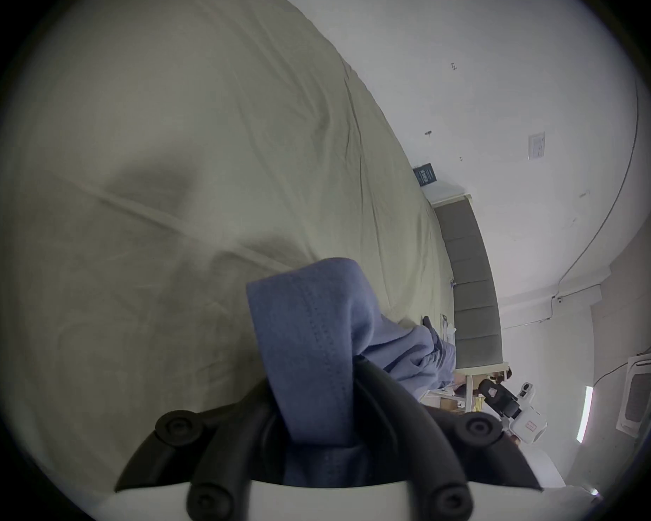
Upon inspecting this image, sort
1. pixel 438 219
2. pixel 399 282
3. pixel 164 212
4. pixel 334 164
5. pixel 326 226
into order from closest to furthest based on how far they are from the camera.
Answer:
pixel 164 212, pixel 326 226, pixel 334 164, pixel 399 282, pixel 438 219

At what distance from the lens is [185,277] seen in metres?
0.095

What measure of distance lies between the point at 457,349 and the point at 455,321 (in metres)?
0.160

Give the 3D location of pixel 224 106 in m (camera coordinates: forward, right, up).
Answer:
(0.126, -0.088, 0.133)

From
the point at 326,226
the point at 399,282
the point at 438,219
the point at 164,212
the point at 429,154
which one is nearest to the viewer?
the point at 164,212

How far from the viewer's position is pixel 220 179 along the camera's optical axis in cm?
12.2

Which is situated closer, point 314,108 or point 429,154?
point 314,108

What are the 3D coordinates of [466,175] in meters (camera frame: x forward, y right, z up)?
(1.114, 1.003, 0.607)

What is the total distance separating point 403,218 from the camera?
1.620 feet

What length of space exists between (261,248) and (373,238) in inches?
7.94

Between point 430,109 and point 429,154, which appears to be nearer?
point 430,109

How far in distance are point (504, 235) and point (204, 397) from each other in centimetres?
236.9

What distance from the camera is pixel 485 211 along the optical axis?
1.343 metres

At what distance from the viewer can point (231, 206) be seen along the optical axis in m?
0.127

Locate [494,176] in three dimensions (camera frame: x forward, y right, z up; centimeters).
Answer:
(103.6, 124.4, 62.1)

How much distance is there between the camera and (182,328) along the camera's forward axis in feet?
0.287

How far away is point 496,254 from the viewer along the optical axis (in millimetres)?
1516

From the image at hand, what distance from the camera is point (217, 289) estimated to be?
4.31 inches

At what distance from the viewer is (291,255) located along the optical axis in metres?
0.162

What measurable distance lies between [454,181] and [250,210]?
1536 mm

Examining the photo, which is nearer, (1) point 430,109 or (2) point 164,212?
(2) point 164,212

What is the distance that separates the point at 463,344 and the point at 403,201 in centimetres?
87.4

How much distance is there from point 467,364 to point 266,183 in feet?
3.921
